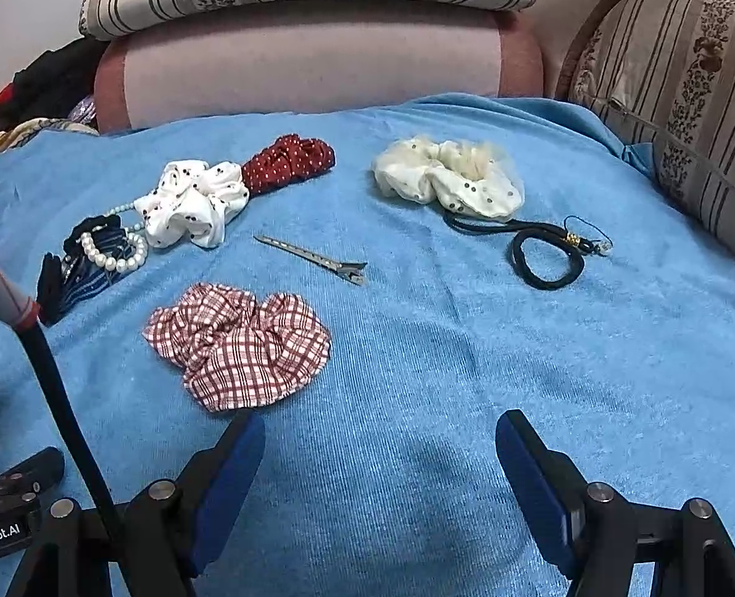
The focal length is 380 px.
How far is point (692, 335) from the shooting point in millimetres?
206

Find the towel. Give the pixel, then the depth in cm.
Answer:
(449, 381), 19.2 cm

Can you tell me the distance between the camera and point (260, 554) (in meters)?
0.128

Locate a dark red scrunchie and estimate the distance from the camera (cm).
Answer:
(292, 162), 29.6 cm

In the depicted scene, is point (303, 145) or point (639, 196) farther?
point (639, 196)

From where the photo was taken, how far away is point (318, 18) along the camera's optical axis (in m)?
0.457

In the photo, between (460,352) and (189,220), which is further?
(189,220)

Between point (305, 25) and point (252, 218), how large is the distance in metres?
0.396

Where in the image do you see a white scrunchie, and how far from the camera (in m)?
(196, 202), 0.239 m

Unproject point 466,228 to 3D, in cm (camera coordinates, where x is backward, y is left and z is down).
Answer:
(-28.2, -7.6, -5.4)

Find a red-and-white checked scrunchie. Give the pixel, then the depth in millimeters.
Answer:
(239,344), 157 millimeters

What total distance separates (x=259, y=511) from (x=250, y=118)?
0.493 metres

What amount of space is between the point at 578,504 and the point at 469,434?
0.105 m

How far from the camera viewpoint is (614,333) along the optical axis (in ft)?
0.692

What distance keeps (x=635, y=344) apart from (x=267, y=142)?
40.9cm

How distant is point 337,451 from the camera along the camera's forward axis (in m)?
0.163

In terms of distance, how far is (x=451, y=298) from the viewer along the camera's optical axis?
23.5 centimetres

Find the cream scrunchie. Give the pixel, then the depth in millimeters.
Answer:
[449, 180], 282 millimeters

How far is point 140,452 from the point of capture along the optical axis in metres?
0.156

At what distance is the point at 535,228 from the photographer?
274mm

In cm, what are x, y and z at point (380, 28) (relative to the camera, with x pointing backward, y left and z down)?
(-47.3, -1.6, -41.3)
